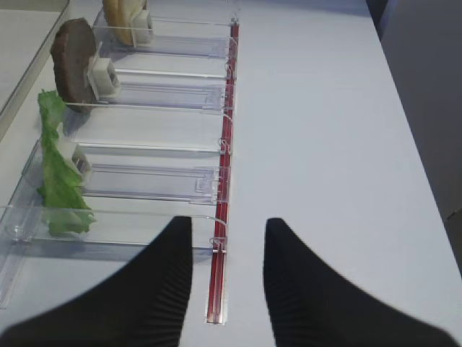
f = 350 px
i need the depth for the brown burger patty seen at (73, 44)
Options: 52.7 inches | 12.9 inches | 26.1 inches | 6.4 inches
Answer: 12.9 inches
